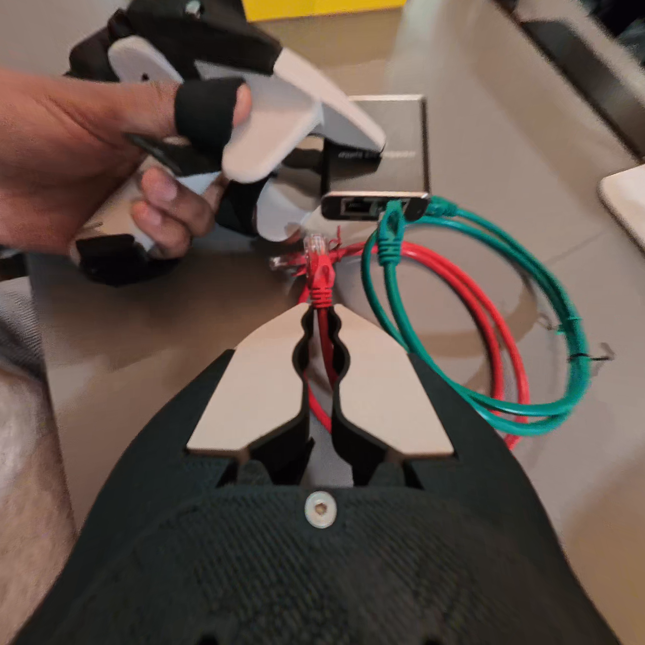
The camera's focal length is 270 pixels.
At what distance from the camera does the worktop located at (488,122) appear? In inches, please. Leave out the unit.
11.4
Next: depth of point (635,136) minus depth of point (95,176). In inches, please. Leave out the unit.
8.0
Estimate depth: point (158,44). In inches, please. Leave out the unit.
4.8
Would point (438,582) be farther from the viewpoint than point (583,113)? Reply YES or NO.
NO
